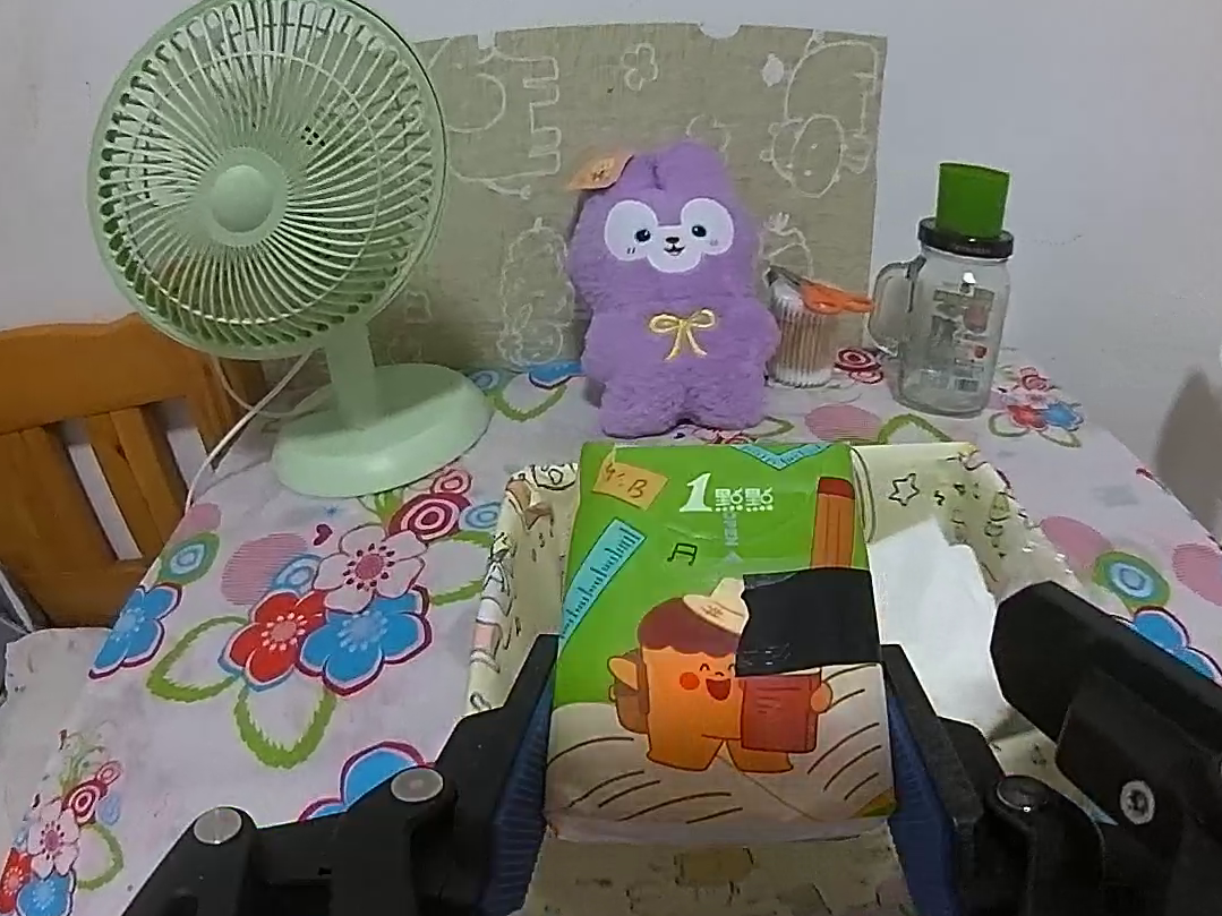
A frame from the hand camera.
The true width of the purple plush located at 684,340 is 120 millimetres.
